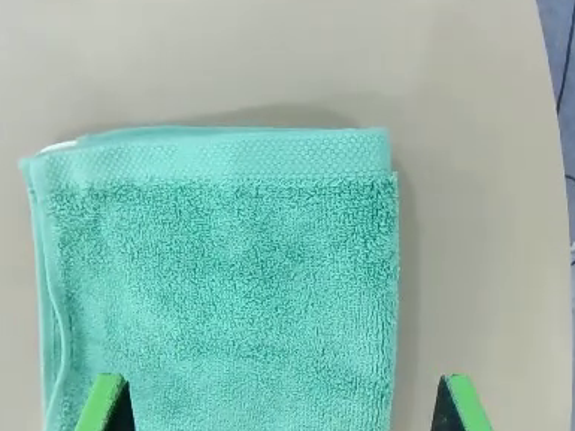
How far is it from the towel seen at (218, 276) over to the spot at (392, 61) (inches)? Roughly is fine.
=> Around 5 in.
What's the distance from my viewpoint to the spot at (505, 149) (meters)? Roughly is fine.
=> Its depth is about 0.24 m.
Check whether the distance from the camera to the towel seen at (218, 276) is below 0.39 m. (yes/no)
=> Yes
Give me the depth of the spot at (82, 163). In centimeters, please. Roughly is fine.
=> Approximately 24 cm.
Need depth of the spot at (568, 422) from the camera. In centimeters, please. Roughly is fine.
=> 25 cm, roughly.
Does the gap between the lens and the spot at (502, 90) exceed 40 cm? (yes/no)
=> No
